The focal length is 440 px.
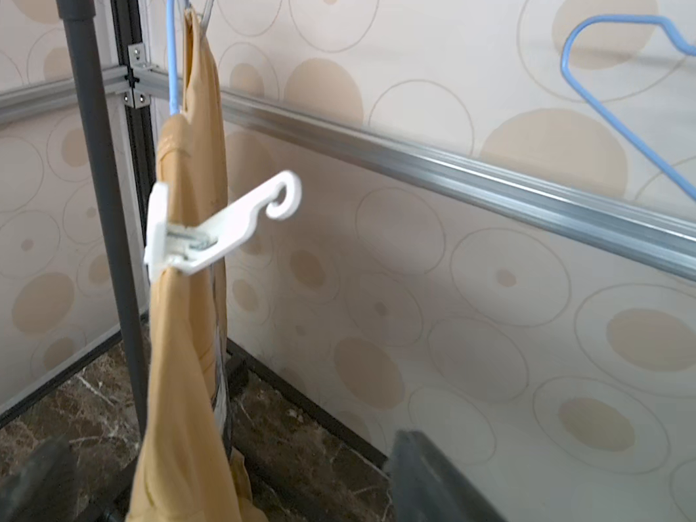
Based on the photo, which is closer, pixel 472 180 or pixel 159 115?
pixel 472 180

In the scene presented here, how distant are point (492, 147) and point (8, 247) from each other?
625 millimetres

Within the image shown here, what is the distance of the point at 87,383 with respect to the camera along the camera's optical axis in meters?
0.66

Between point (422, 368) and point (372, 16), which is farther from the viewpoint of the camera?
point (422, 368)

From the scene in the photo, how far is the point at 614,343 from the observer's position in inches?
18.71

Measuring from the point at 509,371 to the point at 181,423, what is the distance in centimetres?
46.7

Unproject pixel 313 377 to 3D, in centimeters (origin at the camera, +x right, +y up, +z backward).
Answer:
(-6.2, -17.0, -73.1)

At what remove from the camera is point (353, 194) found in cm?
53.3

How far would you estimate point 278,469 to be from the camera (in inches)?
24.83

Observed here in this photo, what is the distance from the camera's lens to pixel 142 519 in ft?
0.41

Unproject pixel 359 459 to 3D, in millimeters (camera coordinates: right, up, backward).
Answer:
(5, -255, -672)

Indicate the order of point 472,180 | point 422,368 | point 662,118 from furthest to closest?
point 422,368
point 472,180
point 662,118

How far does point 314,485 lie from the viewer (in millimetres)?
628

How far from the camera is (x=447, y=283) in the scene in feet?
1.74

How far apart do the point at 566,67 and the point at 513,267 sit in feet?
0.59

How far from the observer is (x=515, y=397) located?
0.56 meters

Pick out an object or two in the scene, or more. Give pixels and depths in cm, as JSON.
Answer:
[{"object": "white pin", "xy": [212, 231], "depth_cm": 14.3}]

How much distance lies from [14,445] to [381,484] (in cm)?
51.4
